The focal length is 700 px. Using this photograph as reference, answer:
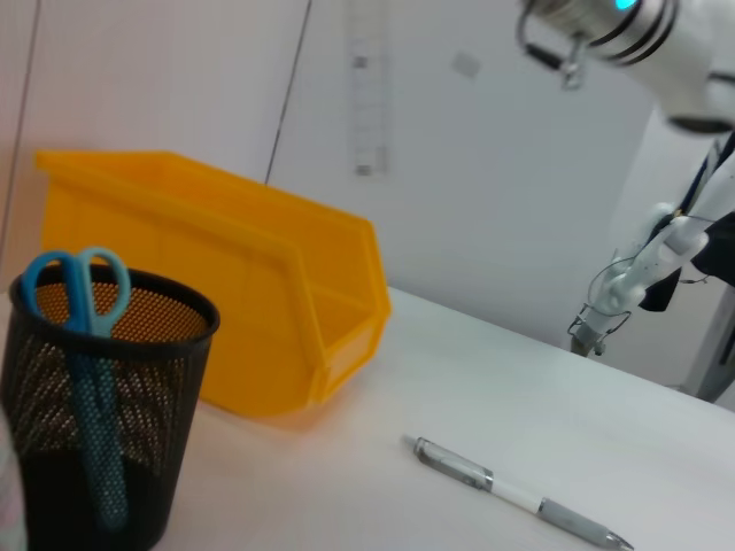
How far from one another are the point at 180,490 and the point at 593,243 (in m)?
0.567

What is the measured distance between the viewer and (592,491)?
474 mm

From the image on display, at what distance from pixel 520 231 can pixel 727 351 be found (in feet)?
4.149

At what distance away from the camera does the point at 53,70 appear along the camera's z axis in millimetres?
496

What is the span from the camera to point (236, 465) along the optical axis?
0.390 metres

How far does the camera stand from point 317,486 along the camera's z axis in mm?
393

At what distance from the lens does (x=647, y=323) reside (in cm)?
236.6

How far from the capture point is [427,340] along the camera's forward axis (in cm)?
67.8

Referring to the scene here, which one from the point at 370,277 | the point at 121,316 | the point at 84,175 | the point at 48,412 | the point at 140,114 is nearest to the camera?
the point at 48,412

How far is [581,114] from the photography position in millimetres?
756

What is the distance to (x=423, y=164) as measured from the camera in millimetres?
817

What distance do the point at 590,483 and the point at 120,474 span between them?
0.329 meters

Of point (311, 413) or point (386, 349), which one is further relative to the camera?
point (386, 349)

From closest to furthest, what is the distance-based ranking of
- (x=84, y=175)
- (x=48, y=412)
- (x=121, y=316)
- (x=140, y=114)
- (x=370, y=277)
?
(x=48, y=412), (x=121, y=316), (x=84, y=175), (x=370, y=277), (x=140, y=114)

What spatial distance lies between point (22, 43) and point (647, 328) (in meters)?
2.269

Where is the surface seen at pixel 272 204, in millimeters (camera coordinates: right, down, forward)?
(-66, -55, 527)

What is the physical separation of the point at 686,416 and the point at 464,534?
38.3 cm

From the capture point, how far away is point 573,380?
0.681 metres

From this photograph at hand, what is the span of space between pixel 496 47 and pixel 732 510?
0.508 metres

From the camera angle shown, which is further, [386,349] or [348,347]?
[386,349]

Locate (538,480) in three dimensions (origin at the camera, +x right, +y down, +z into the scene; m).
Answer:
(0.118, 0.135, 0.469)

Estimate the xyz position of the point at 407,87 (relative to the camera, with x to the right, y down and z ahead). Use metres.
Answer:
(0.054, -0.219, 0.805)

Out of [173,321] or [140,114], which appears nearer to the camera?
[173,321]
